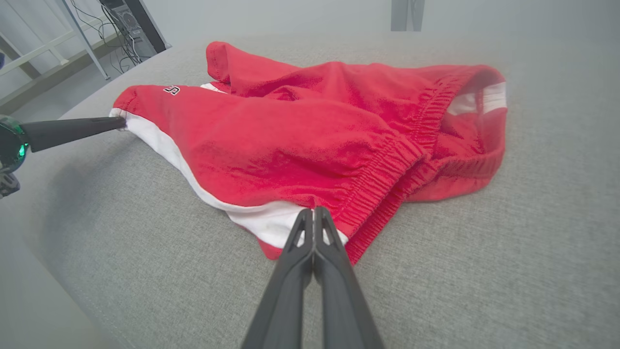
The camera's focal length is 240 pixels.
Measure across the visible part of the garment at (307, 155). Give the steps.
Physical size: about 29.8 cm
Opposite edges: (144, 141), (495, 172)
Apparent size = sqrt((495 - 144)^2 + (172 - 141)^2) = 352 px
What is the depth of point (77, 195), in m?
0.242
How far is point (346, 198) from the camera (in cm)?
12.8
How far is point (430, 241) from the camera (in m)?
0.134
